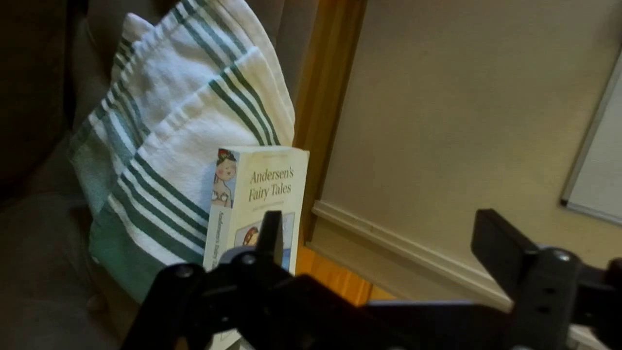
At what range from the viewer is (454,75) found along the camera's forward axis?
48.98 inches

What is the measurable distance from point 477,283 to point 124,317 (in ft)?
4.18

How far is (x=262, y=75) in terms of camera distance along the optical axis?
0.34 meters

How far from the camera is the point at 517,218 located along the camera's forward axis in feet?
3.93

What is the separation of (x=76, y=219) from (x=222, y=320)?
0.41 m

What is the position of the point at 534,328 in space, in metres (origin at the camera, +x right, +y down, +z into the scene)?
(0.047, 0.032, 0.076)

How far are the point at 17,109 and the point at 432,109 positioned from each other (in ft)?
3.93

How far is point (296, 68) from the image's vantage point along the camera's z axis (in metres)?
0.56

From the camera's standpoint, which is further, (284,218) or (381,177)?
(381,177)

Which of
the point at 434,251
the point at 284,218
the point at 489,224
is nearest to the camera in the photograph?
the point at 489,224

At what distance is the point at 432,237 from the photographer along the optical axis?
1.42m

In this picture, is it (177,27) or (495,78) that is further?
(495,78)

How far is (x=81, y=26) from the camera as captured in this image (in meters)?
0.47

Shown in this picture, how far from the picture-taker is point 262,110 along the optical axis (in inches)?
13.53

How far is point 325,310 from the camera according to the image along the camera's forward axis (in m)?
0.09

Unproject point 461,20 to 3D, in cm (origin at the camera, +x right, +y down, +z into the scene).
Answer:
(50.3, -52.8, 120.3)

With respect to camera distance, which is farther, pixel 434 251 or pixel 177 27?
pixel 434 251

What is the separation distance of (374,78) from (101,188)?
1.25 meters

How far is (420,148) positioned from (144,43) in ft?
3.91

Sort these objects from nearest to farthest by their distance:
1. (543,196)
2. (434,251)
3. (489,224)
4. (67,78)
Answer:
(489,224), (67,78), (543,196), (434,251)

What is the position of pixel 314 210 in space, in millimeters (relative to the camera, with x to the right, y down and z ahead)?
(9, 167, 1749)

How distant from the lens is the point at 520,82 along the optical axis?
1124 mm

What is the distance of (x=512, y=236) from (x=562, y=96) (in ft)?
3.87
